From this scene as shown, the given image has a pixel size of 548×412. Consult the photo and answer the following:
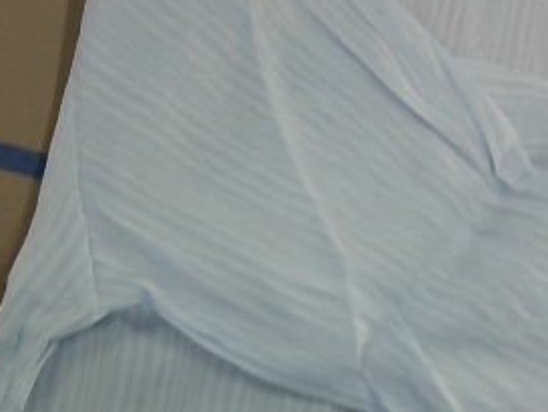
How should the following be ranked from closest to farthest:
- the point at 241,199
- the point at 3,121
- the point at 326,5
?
the point at 3,121
the point at 241,199
the point at 326,5

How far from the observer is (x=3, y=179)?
0.340m

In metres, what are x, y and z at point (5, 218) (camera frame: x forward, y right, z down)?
(0.338, -0.098, 0.004)

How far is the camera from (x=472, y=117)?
41.2 cm

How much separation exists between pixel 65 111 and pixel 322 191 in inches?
4.17

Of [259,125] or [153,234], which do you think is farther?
[259,125]

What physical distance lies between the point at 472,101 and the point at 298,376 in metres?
0.143

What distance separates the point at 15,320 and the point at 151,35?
0.406ft

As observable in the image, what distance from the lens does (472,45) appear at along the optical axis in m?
0.423

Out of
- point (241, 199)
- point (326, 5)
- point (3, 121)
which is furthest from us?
point (326, 5)

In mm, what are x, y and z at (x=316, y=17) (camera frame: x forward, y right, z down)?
(399, 17, -77)

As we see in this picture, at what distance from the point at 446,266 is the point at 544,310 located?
4.8cm

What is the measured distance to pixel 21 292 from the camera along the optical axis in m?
0.332

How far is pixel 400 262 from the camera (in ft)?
1.259

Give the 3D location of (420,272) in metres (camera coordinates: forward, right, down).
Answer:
(0.385, 0.059, 0.027)

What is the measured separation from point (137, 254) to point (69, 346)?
43 mm

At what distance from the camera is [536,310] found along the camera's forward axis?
0.398 metres

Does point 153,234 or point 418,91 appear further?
point 418,91

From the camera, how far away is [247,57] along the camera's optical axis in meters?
0.384

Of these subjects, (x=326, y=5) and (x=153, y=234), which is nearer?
(x=153, y=234)

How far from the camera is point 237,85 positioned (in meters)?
0.379

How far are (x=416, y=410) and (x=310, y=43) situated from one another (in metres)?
0.155

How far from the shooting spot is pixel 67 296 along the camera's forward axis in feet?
1.106
